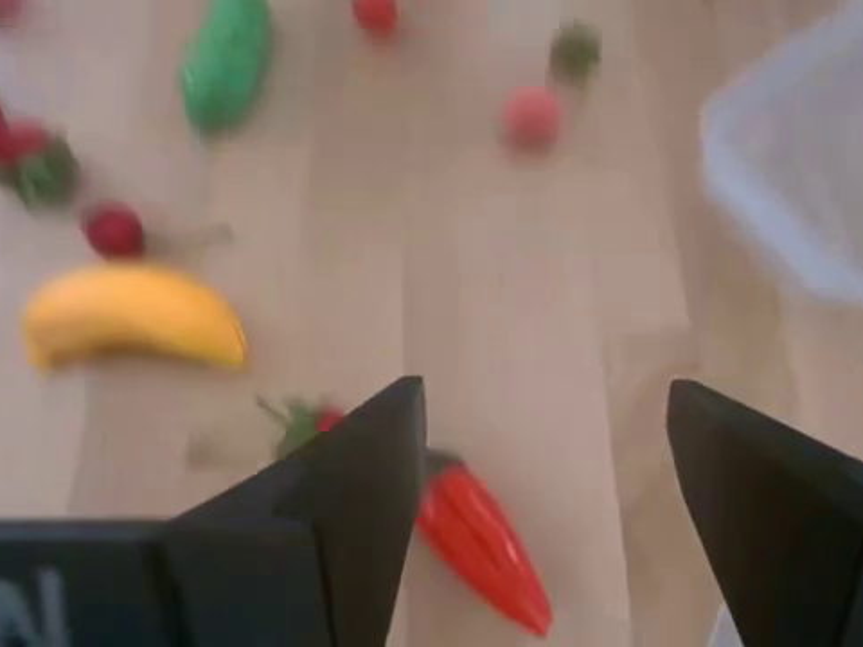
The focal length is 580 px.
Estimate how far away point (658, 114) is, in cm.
32.8
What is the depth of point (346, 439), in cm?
7.7
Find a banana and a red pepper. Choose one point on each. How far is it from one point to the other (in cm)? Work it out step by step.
Banana: pixel (117, 306), depth ≈ 23.8 cm
Red pepper: pixel (464, 523), depth ≈ 22.5 cm
Gap across the image ≈ 16.7 cm
Depth gap = 23.8 − 22.5 = 1.3 cm
Distance = √(gap across the image² + depth gap²) = √(16.7² + 1.3²) = 16.8 cm
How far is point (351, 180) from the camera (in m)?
0.30
